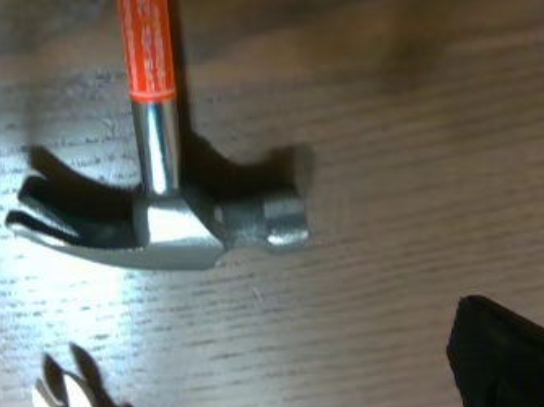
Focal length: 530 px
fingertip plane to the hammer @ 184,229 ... 3 cm
